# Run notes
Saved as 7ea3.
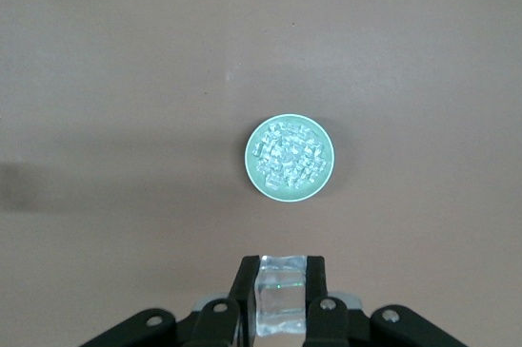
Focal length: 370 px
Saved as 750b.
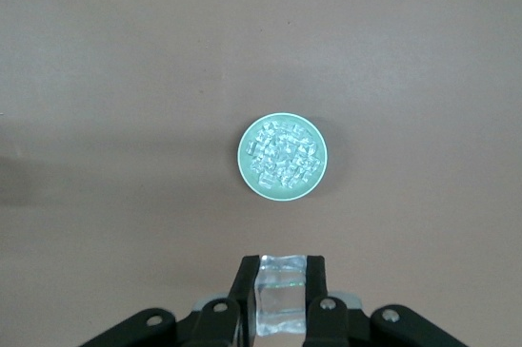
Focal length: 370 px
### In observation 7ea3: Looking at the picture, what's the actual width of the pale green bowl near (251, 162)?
13.8 cm

